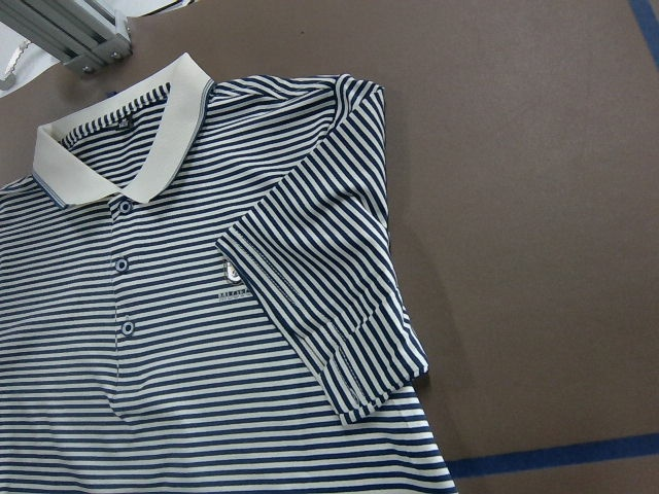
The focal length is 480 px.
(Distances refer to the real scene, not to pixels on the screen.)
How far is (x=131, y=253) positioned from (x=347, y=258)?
180mm

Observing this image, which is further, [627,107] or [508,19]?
[508,19]

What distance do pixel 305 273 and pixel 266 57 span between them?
185mm

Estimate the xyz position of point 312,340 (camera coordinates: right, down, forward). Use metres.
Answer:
(-0.012, 0.062, 0.312)

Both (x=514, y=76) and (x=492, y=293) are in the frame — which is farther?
(x=514, y=76)

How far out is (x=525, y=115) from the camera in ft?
0.99

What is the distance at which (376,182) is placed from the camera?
1.024ft

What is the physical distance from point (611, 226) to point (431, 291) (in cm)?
10.7

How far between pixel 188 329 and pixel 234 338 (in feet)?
0.13

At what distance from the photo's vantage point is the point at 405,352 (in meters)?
0.28

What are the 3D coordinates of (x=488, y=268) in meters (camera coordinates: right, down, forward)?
(0.095, 0.014, 0.288)

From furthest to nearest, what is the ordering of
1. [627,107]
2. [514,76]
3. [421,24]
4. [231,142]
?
[231,142] → [421,24] → [514,76] → [627,107]

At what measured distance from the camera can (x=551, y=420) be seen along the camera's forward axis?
0.26m

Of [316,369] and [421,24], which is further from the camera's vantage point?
[421,24]

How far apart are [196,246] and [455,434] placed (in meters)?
0.22

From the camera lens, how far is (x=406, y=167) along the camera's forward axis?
0.32 meters

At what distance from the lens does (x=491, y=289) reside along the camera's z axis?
284 mm

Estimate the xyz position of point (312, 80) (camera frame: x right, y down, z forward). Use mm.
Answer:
(-14, -124, 358)

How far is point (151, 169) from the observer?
387mm

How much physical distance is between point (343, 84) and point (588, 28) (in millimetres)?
160

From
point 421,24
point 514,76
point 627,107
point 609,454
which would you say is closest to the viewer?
point 609,454

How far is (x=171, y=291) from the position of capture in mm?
361

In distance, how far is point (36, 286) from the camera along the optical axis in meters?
0.41
